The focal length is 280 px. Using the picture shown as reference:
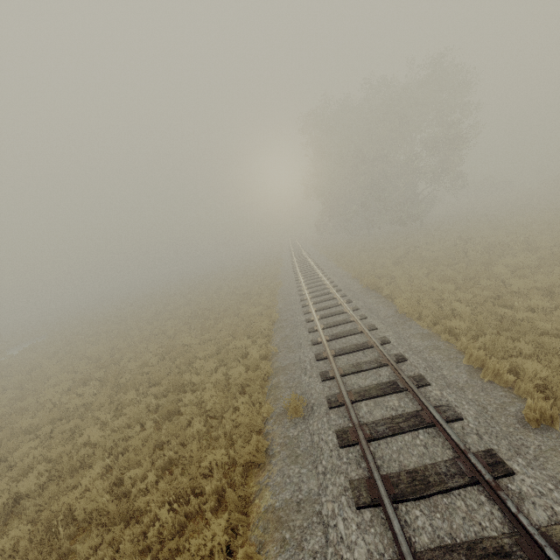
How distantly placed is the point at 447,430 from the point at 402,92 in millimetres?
32551

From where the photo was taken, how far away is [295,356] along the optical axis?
1030 centimetres

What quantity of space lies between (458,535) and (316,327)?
8244 millimetres

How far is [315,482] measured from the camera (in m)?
5.24

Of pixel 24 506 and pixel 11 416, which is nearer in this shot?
pixel 24 506

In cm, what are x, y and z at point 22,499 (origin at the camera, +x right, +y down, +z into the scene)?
(-698, 594, 758)

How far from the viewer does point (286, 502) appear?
197 inches

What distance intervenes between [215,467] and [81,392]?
31.8ft

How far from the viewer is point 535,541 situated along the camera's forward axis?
3.34m

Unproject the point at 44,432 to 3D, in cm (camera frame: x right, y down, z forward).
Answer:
(-863, 559, 1024)

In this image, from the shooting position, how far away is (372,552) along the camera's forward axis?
12.6 ft

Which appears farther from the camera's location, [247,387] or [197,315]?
[197,315]

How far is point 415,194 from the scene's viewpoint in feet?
111

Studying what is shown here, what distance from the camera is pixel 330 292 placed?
16391mm

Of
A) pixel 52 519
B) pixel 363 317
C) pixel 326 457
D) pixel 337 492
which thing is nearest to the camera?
pixel 337 492

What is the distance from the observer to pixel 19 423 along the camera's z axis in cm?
1073

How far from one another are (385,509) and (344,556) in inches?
34.1

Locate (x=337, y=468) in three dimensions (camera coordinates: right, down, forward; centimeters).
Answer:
(107, 352, 523)

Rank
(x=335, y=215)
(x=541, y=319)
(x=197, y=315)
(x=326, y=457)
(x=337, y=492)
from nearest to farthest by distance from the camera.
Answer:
(x=337, y=492) < (x=326, y=457) < (x=541, y=319) < (x=197, y=315) < (x=335, y=215)

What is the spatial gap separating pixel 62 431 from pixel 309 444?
940 cm

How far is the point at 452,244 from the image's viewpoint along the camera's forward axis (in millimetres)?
20219

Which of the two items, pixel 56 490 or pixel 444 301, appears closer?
pixel 56 490
